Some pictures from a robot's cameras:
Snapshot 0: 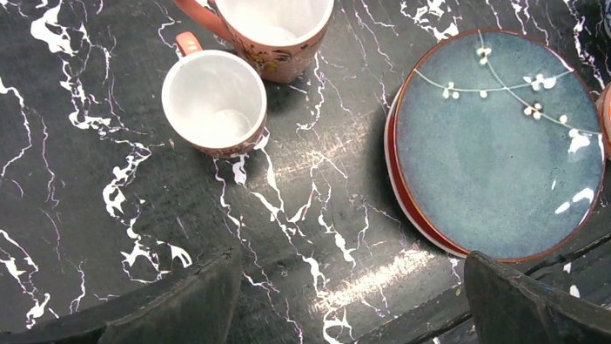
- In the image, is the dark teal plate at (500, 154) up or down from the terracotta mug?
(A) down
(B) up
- A
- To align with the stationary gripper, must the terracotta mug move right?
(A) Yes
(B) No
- A
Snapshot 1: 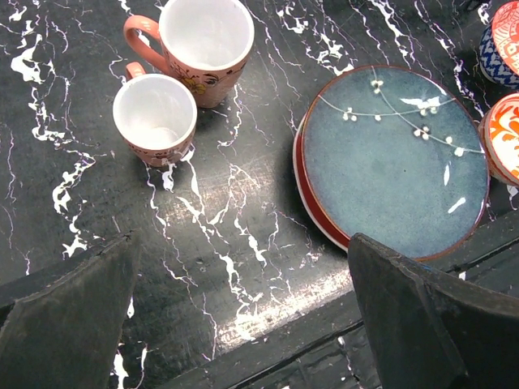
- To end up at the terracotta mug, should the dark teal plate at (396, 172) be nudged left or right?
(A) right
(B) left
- B
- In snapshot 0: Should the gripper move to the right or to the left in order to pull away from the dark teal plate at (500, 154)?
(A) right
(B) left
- B
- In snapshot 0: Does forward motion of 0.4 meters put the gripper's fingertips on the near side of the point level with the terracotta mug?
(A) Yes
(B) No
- B
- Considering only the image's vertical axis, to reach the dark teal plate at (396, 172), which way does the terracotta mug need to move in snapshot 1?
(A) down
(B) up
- A
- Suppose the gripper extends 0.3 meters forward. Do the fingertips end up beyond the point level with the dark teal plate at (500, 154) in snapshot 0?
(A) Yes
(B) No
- A
